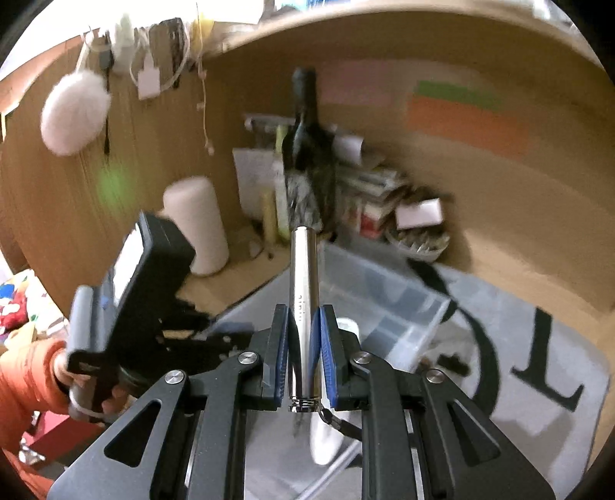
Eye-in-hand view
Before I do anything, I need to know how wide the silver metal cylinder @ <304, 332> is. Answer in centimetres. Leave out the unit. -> 1.3
